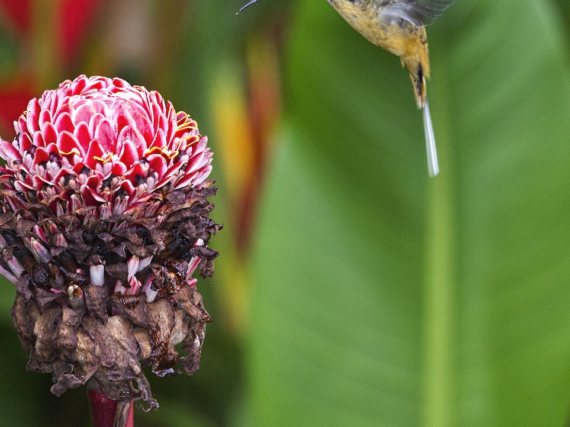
For this image, determine the depth of the torch ginger flower. I need it in centimetres. Number only. 48.8
